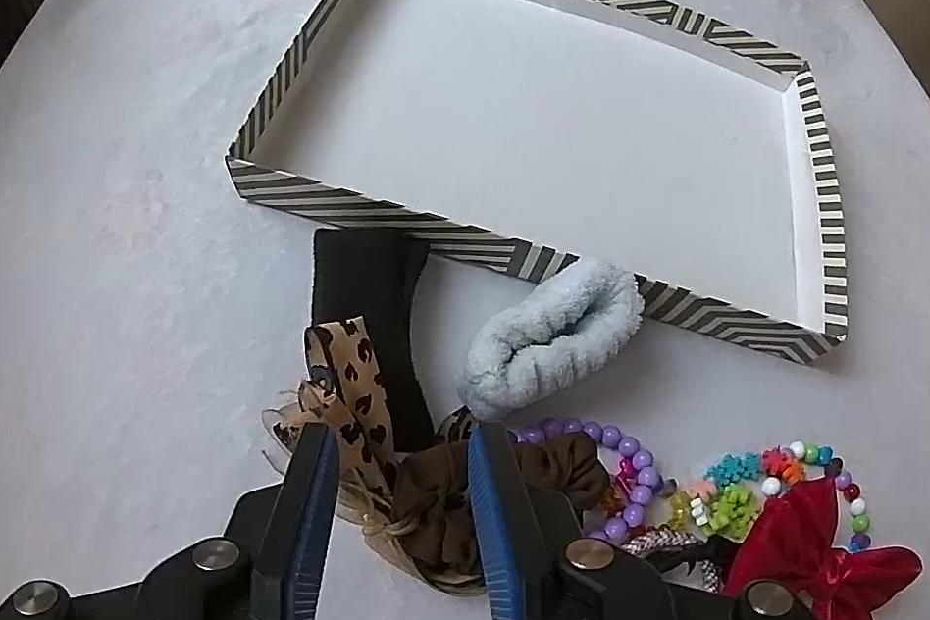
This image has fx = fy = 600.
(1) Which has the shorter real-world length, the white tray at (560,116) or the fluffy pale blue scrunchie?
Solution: fluffy pale blue scrunchie
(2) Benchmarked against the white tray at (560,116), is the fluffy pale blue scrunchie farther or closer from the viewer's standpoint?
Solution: closer
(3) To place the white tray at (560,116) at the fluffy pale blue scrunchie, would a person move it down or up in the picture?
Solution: down
